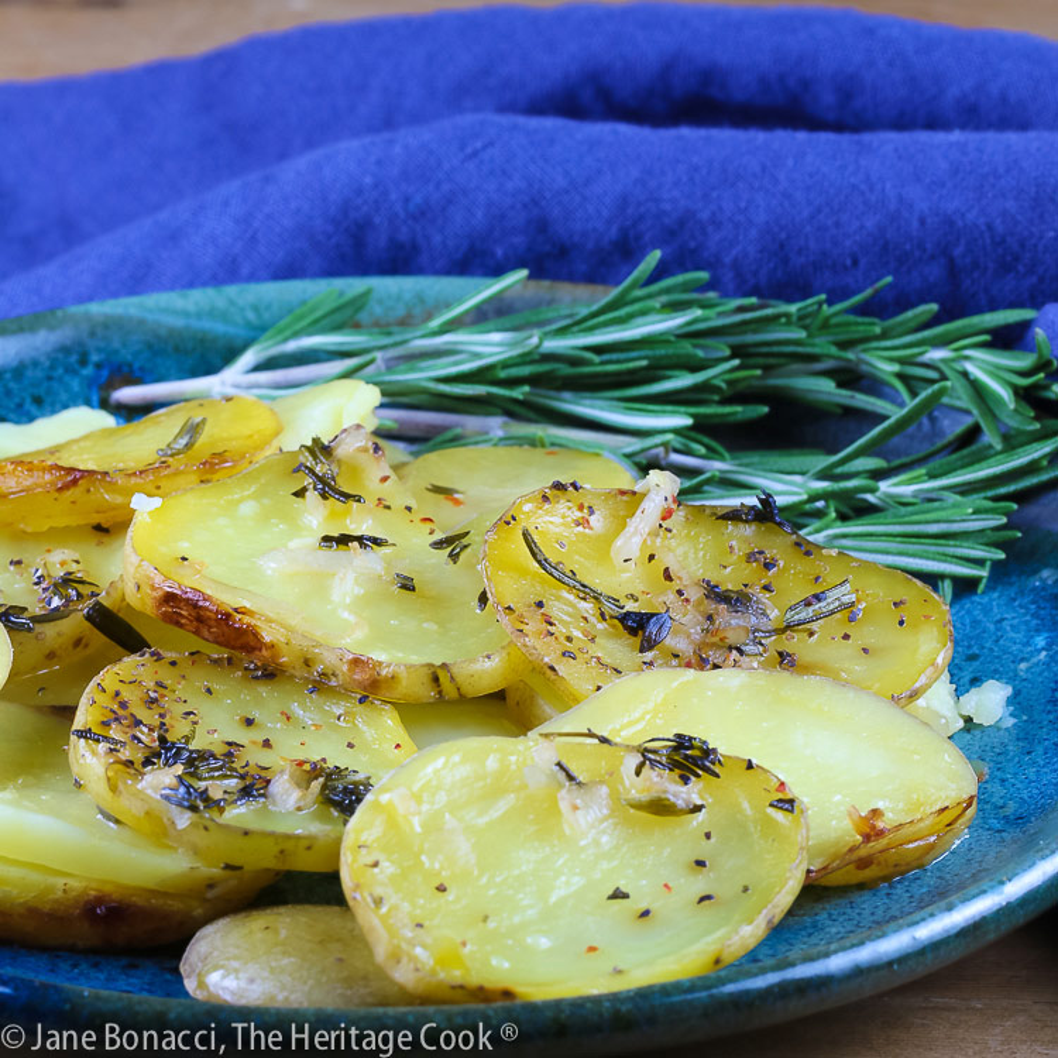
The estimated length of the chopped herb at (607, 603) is 22mm.
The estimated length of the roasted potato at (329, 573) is 50mm.
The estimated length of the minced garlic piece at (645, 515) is 14mm.
